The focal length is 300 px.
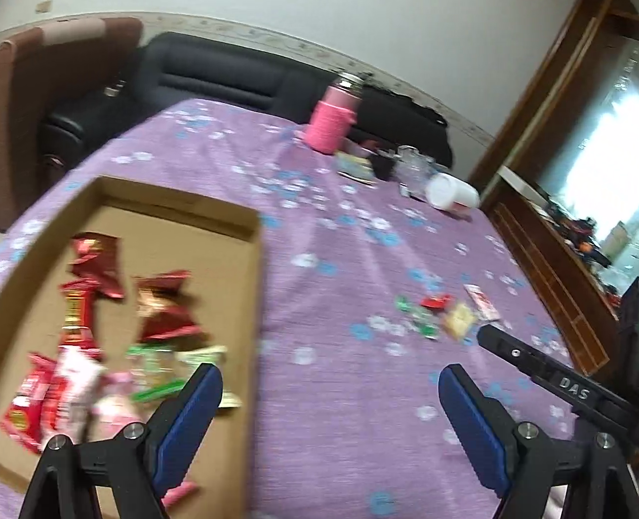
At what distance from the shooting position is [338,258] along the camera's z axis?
37.5 cm

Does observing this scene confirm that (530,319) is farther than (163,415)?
Yes

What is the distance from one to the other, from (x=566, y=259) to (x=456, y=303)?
2.993 ft

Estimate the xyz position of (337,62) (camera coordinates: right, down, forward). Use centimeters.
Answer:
(8.9, -111.9, 145.4)

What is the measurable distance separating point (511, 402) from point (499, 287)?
0.887ft

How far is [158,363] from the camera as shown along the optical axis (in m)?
0.176

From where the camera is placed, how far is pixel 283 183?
0.468 m

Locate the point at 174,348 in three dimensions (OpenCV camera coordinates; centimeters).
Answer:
(-10.9, 6.4, 20.1)

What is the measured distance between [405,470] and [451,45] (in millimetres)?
1980

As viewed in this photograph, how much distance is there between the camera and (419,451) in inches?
8.58

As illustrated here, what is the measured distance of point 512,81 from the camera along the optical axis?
1.429m

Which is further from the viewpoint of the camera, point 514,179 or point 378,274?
point 514,179

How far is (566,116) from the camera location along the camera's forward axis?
3.566ft

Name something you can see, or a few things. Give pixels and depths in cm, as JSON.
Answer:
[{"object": "shallow cardboard tray", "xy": [255, 297], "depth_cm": 23.7}, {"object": "wooden cabinet", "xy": [546, 267], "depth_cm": 98.7}]

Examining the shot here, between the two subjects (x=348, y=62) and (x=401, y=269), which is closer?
(x=401, y=269)

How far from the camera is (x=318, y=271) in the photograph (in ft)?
1.123

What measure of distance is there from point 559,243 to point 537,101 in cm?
98.3

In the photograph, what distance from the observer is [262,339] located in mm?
250
